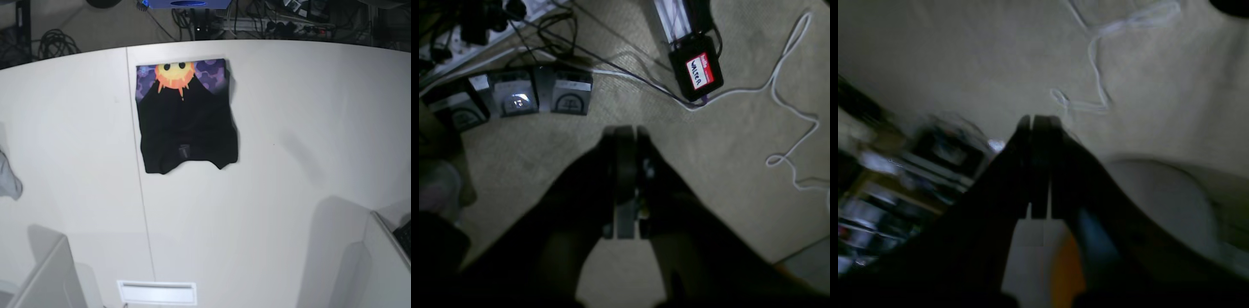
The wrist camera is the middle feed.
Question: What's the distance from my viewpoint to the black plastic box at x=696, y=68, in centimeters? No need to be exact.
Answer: 62cm

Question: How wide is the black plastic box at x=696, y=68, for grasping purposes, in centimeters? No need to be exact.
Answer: 10cm

